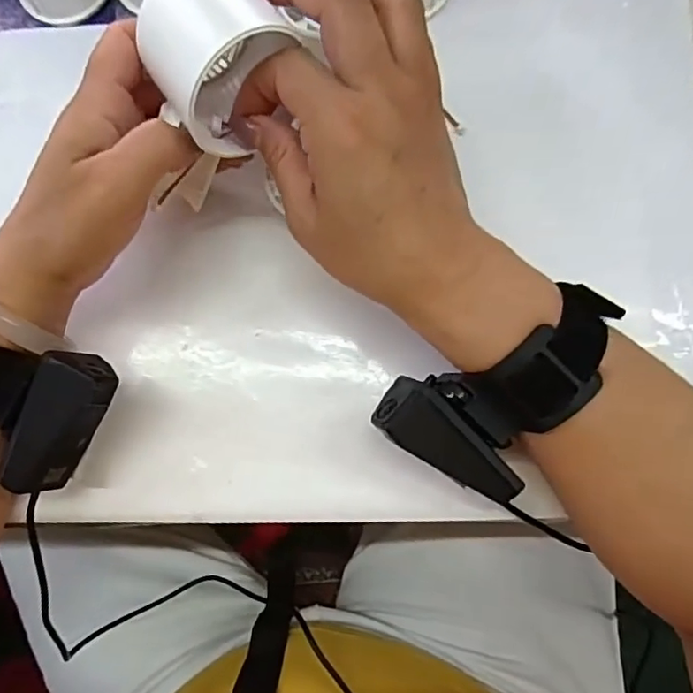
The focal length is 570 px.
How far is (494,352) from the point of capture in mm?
235

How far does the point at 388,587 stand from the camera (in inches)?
17.27

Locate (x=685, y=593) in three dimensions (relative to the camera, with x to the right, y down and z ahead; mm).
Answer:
(137, 102, 245)

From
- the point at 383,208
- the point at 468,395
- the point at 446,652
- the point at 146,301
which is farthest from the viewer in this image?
the point at 446,652

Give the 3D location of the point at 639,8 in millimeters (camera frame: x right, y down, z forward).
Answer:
(156, -182, 338)

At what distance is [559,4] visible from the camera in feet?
1.119

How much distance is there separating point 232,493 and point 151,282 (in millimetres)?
126

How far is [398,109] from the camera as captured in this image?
22.4 cm

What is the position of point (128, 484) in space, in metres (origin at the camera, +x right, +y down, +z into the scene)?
(-0.118, 0.075, 0.294)

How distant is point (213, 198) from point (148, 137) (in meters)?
0.085

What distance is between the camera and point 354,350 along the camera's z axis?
0.310m

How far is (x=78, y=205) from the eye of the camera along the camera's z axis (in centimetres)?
22.6

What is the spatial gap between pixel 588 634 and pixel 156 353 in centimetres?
34.3

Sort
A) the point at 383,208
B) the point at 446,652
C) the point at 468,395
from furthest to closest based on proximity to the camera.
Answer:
the point at 446,652, the point at 468,395, the point at 383,208

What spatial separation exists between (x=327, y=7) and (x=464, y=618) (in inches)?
14.73

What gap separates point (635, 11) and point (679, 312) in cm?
16.6

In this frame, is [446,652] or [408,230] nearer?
[408,230]

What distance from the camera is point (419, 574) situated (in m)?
0.426

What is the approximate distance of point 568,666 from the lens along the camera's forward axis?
38.9cm

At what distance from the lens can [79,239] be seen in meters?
0.235

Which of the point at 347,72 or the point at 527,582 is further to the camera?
the point at 527,582

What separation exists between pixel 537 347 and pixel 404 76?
117 mm
